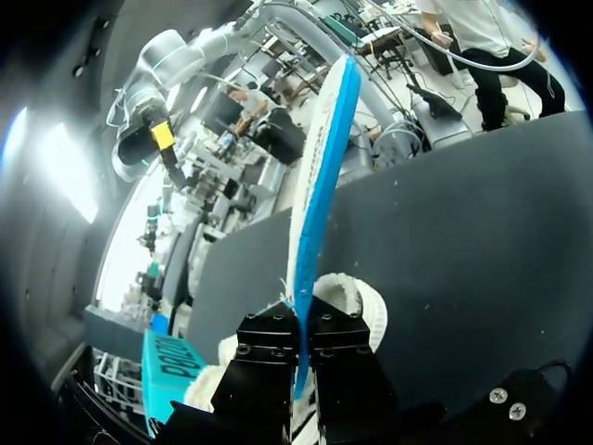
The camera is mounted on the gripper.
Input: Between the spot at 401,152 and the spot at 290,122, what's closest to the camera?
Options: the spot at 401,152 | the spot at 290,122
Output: the spot at 401,152
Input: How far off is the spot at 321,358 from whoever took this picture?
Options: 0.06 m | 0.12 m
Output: 0.06 m
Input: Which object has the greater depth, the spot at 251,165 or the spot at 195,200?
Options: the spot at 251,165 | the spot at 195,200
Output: the spot at 195,200
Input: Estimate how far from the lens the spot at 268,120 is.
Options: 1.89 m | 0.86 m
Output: 1.89 m
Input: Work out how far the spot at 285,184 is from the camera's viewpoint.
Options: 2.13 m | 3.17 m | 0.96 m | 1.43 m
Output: 2.13 m
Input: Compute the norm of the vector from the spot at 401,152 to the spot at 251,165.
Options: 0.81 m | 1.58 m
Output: 1.58 m
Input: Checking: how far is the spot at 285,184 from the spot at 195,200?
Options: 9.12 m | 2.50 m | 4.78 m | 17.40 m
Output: 2.50 m
